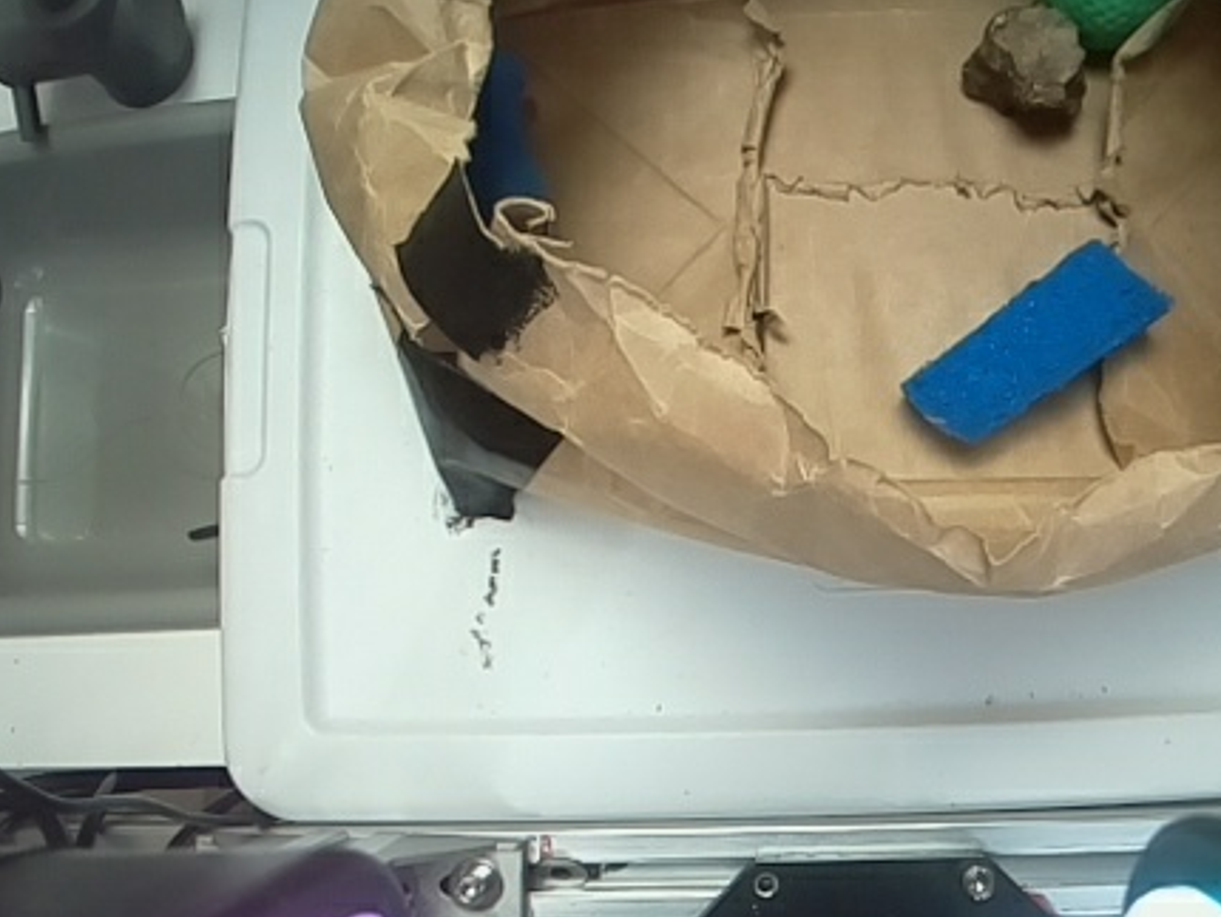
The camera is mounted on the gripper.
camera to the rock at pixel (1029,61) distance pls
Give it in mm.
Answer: It's roughly 267 mm from the lens.
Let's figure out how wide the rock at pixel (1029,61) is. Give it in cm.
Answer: Best guess: 3 cm.
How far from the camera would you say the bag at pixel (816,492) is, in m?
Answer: The depth is 0.16 m.
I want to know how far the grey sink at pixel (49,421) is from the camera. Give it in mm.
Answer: Estimated at 359 mm.
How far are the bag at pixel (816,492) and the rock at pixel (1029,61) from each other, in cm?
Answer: Looks like 18 cm.
